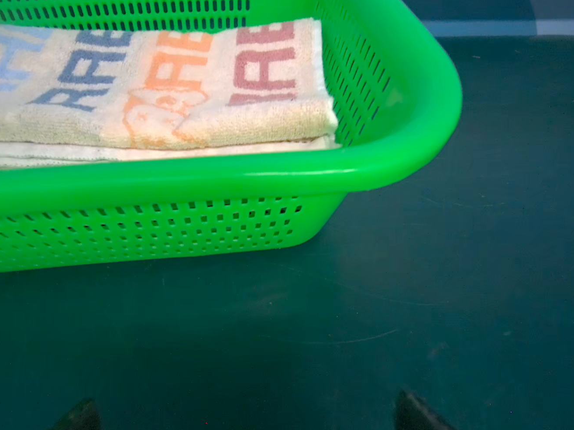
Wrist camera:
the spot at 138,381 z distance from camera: 133 mm
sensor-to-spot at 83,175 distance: 94 mm
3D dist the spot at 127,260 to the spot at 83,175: 79 mm
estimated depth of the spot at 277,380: 144 mm
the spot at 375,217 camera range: 208 mm
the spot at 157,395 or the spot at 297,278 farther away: the spot at 297,278
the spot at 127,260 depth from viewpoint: 160 mm
